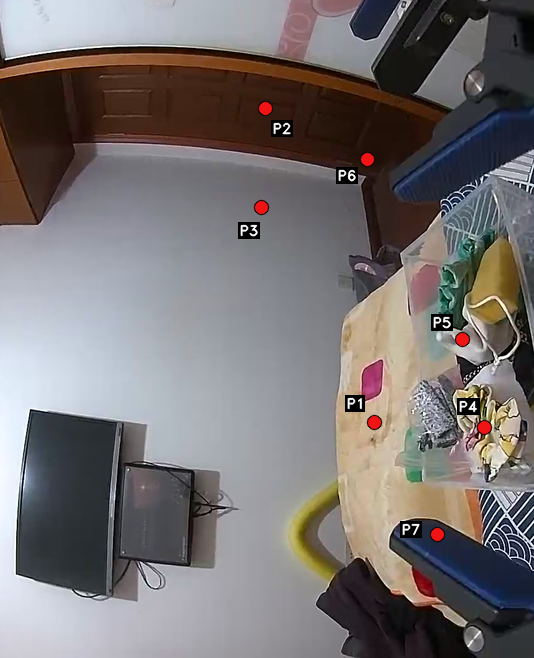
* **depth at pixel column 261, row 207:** 85 inches
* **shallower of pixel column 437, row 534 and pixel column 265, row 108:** Pixel column 437, row 534
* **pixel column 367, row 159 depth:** 87 inches
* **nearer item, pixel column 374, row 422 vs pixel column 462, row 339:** Pixel column 462, row 339
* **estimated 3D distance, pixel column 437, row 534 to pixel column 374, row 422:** 29 inches
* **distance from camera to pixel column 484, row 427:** 10 inches
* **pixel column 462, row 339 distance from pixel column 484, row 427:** 3 inches
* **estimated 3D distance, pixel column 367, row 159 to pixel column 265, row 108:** 29 inches
